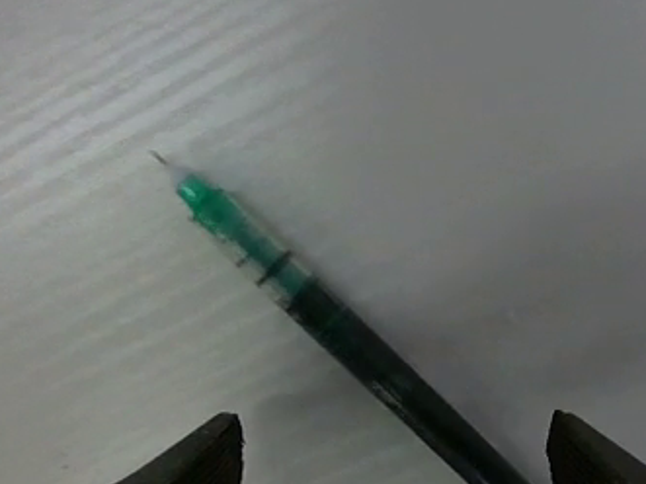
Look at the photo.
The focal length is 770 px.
Tell me the distance from the viewpoint to the green pen at (241, 235).
A. 331 millimeters B. 150 millimeters C. 31 millimeters D. 68 millimeters
Answer: B. 150 millimeters
Is the tool tip left of the green pen at (241, 235)?
A. Yes B. No
Answer: B. No
